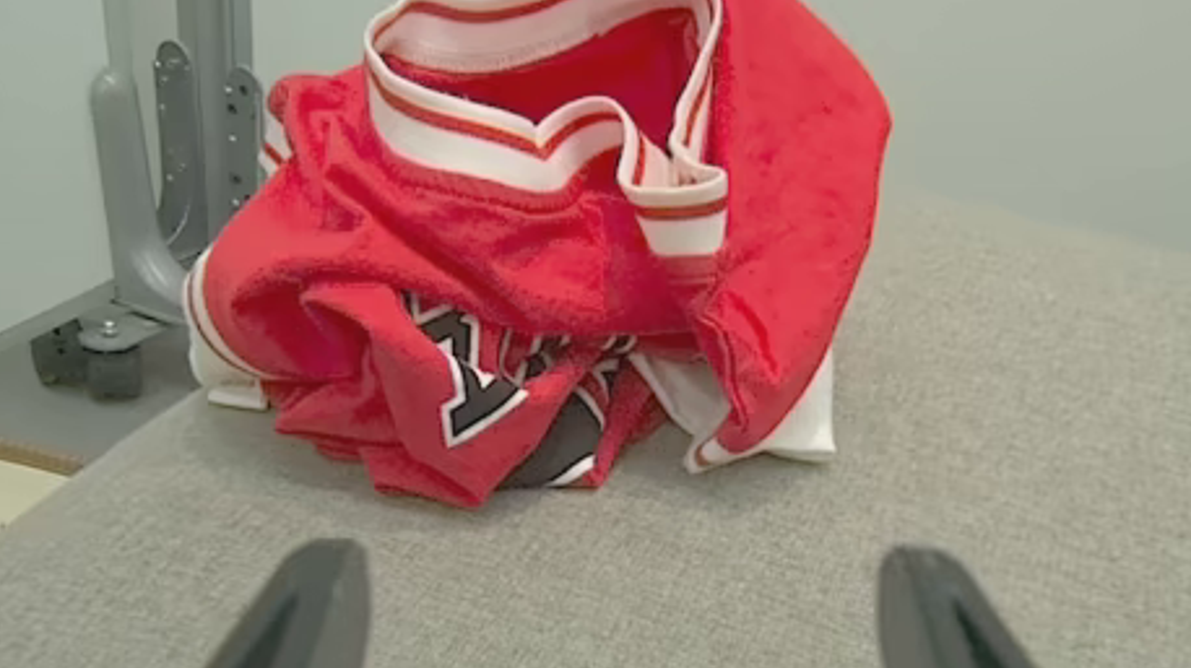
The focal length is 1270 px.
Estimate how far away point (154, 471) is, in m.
0.34
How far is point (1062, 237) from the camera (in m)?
0.53
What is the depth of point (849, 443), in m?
0.36
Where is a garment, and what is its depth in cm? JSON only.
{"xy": [531, 263], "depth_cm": 31.5}
